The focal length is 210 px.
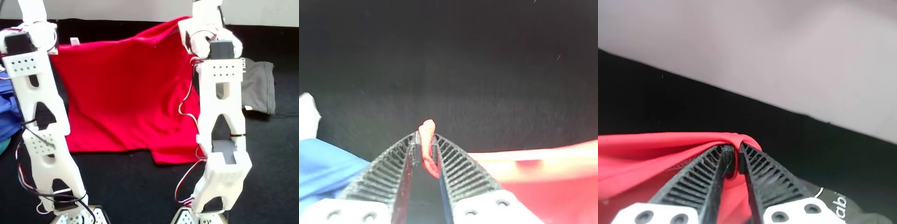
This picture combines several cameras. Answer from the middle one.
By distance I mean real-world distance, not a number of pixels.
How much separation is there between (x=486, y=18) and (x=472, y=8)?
0.026m

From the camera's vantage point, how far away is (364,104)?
289 mm

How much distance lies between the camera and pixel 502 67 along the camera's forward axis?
291 mm

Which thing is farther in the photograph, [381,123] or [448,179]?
[381,123]

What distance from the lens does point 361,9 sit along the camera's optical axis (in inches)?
12.72

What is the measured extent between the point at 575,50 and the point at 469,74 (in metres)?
0.146

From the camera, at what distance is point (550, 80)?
11.06 inches

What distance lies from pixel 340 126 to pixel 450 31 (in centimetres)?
20.4

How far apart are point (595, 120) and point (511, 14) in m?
0.181

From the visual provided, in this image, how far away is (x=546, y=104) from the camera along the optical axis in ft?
0.901

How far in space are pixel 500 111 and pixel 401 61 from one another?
0.153 meters

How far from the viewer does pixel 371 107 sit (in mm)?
287

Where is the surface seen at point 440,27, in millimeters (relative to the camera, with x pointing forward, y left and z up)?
(312, 4, 119)

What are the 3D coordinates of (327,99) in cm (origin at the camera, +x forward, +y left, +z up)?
(29.4, 15.9, 1.3)

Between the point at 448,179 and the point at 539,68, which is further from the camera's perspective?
the point at 539,68

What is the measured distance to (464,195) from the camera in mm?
85

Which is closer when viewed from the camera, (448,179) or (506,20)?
(448,179)

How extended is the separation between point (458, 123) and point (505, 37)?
140 mm

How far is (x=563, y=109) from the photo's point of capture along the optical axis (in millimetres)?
271

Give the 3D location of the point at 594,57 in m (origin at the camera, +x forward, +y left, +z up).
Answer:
(0.283, -0.202, 0.069)

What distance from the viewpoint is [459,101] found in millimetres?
284
